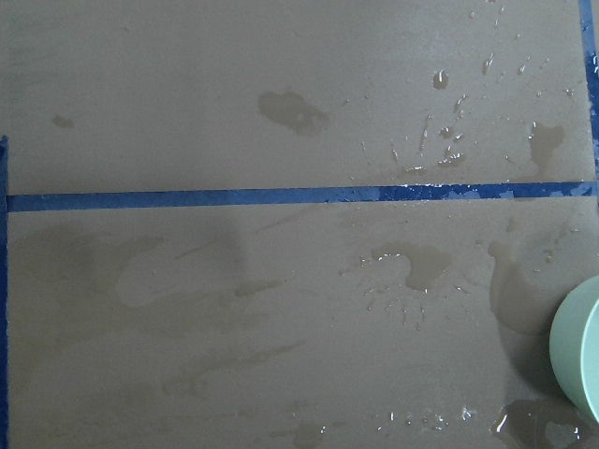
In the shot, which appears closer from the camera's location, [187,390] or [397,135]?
[187,390]

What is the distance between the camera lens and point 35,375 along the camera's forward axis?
257 mm

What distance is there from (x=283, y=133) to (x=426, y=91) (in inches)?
4.03

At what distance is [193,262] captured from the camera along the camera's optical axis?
27.1cm

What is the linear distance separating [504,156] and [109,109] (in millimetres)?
262

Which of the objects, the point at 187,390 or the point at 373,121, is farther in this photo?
the point at 373,121

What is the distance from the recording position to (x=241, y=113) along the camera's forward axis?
280 millimetres

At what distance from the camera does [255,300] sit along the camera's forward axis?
27.4 cm

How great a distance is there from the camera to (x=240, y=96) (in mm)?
281

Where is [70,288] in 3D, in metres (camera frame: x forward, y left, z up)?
(0.263, 0.138, -0.037)

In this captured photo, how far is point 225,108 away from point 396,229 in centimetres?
13.6

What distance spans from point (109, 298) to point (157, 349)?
4.2cm

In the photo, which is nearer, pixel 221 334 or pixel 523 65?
pixel 221 334

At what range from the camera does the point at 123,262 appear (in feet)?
0.875

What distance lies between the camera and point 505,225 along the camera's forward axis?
0.296 metres

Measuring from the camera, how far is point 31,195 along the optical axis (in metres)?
0.263

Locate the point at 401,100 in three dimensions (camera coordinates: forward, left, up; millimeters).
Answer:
(293, -69, 85)

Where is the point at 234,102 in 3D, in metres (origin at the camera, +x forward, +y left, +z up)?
(0.280, 0.042, 0.080)

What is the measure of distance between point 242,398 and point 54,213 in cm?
16.1

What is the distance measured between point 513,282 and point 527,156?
0.087m

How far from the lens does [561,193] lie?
30.1 centimetres
